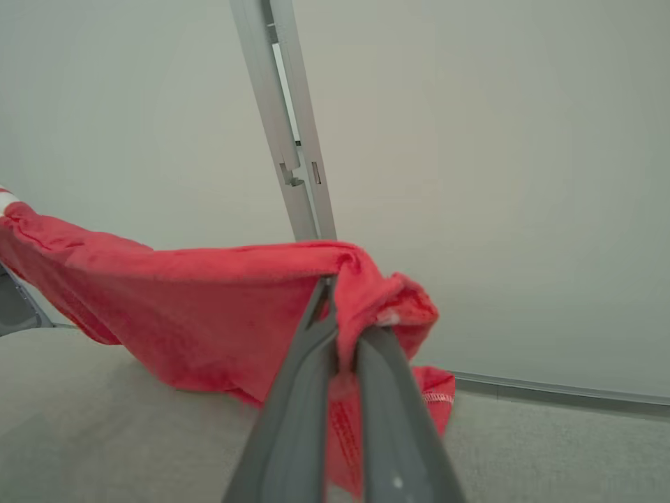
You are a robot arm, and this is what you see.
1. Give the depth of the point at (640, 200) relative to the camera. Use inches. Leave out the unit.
16.0
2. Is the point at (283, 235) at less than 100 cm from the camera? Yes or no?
yes
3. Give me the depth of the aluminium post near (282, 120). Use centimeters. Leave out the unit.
48.6
